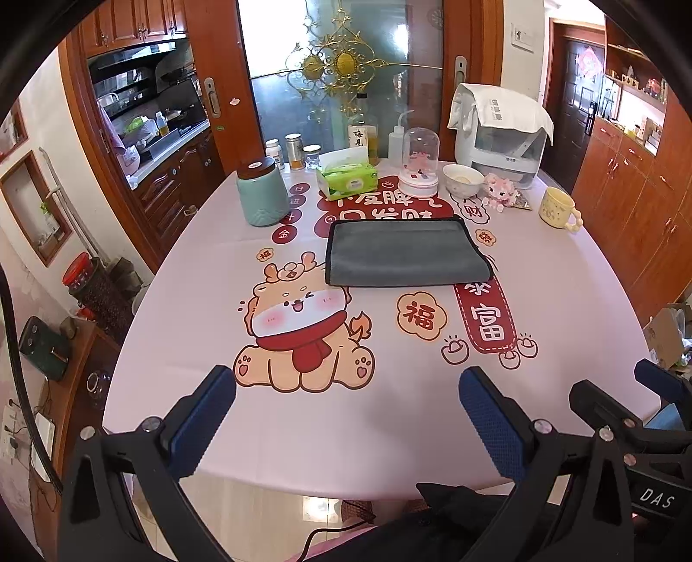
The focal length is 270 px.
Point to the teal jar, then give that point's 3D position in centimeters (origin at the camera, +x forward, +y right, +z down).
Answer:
(261, 194), at (51.9, -17.5, -20.8)

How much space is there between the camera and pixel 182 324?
425 mm

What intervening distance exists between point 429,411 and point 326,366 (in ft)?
0.513

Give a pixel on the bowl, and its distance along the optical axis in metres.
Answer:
(462, 179), 0.605 metres

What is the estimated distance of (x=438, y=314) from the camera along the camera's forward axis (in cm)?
40.6

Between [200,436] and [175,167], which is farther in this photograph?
[175,167]

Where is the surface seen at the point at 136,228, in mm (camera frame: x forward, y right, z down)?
(1025, -1067, -333)

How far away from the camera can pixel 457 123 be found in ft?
2.121

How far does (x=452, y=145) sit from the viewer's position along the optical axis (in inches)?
29.05

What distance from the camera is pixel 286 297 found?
17.69 inches

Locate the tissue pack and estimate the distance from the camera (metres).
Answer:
[348,179], 0.597 metres

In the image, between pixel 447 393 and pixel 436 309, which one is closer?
pixel 447 393

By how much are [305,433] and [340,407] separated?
58 mm

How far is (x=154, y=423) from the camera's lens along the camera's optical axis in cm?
6.3

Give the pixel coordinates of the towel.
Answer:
(406, 253)

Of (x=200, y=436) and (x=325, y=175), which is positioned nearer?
(x=200, y=436)

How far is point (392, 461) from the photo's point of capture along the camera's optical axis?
0.277m

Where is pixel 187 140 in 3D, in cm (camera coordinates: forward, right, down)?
(140.5, -109.9, -107.0)

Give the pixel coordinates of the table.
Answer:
[583,276]

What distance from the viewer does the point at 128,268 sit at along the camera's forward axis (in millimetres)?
1203

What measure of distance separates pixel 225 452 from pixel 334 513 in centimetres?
78.4

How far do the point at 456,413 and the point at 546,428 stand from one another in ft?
0.939
